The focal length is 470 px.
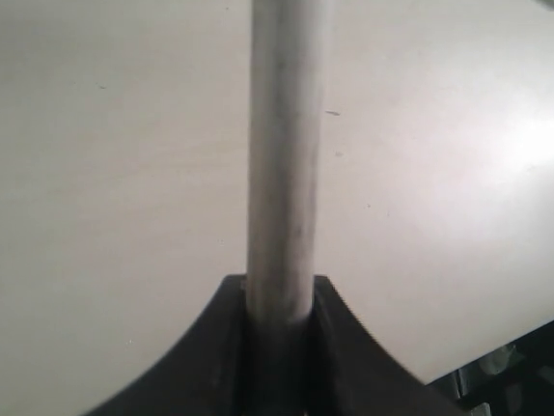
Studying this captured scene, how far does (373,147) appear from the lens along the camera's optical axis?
0.363 meters

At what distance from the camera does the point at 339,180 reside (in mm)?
346

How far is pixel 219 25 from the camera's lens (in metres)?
0.316

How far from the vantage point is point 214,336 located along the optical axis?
3.40 inches

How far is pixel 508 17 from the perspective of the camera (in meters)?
0.450

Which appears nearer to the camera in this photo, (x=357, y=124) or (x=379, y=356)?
(x=379, y=356)

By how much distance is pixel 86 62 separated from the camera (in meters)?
0.276

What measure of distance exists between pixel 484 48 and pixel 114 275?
372 millimetres

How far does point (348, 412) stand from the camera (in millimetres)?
65

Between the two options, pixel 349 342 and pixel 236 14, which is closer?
pixel 349 342

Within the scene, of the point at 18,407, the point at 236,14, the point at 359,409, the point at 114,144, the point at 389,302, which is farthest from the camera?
the point at 389,302

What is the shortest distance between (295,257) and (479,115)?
385 mm

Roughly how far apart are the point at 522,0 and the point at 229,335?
0.505m

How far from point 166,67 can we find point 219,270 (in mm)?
133

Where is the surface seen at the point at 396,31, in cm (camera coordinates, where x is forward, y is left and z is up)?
(38.6, -9.8, 14.5)

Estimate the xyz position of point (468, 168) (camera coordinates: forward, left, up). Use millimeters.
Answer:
(405, -163, 34)

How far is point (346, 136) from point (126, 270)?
182mm

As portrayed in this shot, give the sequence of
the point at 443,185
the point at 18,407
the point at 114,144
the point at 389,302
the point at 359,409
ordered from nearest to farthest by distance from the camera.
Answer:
the point at 359,409 → the point at 18,407 → the point at 114,144 → the point at 389,302 → the point at 443,185

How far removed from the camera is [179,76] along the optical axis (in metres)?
0.300

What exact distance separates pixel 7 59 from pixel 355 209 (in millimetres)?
239

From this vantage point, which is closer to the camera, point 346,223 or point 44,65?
point 44,65

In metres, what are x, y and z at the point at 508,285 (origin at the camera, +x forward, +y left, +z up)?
(0.410, -0.196, -0.065)

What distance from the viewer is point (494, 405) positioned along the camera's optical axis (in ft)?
1.811
